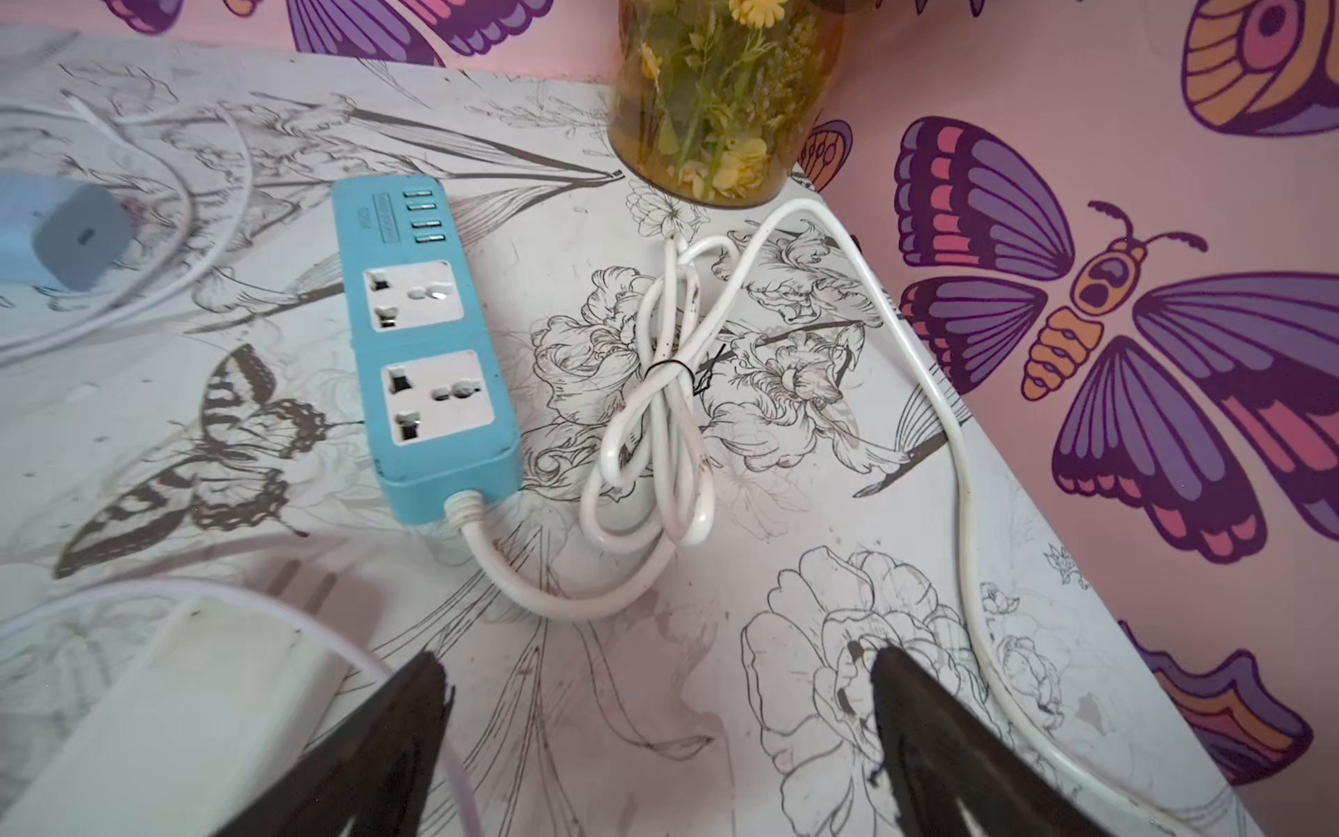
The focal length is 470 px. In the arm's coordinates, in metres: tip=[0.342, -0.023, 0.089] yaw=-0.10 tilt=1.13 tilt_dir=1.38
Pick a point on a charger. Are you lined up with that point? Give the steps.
Charger: at (181, 711)
Where the gripper would land, going straight down: (612, 726)
Gap right in the image ≈ -0.114 m
Gap up in the image ≈ -0.002 m
Image right, in the arm's axes = (cos(yaw), sin(yaw)) = (cos(-0.10), sin(-0.10)) = (0.995, -0.100)
Image up, in the arm's axes = (-sin(yaw), cos(yaw)) = (0.100, 0.995)
Move = gap right × image right + gap up × image up = -0.114 × (0.995, -0.100) + (-0.002) × (0.100, 0.995) = (-0.114, 0.009) m
Goal = tip + move = (0.342, -0.023) + (-0.114, 0.009) = (0.228, -0.014) m
Distance to move = √((-0.114)² + 0.009²) = 0.114 m
Lined up (within 0.02 m)? 0.114 ≥ 0.02, so no
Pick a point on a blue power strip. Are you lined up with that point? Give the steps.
Blue power strip: at (429, 348)
Where the gripper would land, going straight down: (612, 726)
Gap right in the image ≈ -0.084 m
Gap up in the image ≈ 0.112 m
Image right, in the arm's axes = (cos(yaw), sin(yaw)) = (cos(-0.10), sin(-0.10)) = (0.995, -0.100)
Image up, in the arm's axes = (-sin(yaw), cos(yaw)) = (0.100, 0.995)
Move = gap right × image right + gap up × image up = -0.084 × (0.995, -0.100) + 0.112 × (0.100, 0.995) = (-0.072, 0.120) m
Goal = tip + move = (0.342, -0.023) + (-0.072, 0.120) = (0.270, 0.097) m
Distance to move = √((-0.072)² + 0.120²) = 0.140 m
Lined up (within 0.02 m)? 0.140 ≥ 0.02, so no
